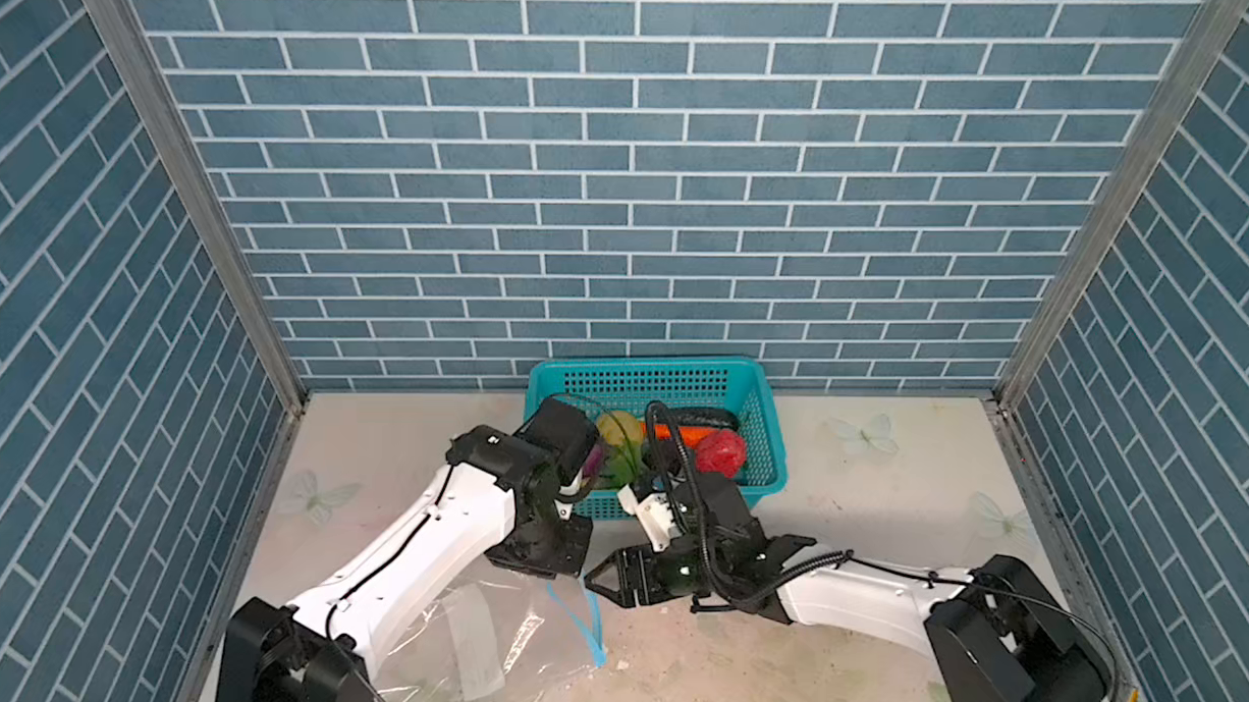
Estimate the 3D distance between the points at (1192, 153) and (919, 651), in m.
0.74
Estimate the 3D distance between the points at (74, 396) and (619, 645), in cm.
66.1
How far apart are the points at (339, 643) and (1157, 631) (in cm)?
96.5
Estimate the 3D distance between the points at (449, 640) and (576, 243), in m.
0.56
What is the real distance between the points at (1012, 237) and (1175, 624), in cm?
54.5
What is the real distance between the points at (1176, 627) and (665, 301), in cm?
78.1
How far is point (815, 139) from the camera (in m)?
0.94
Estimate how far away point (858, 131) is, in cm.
93.2
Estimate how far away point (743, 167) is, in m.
0.98
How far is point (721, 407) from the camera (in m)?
1.19
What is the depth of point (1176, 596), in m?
0.91
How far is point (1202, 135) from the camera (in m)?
0.87
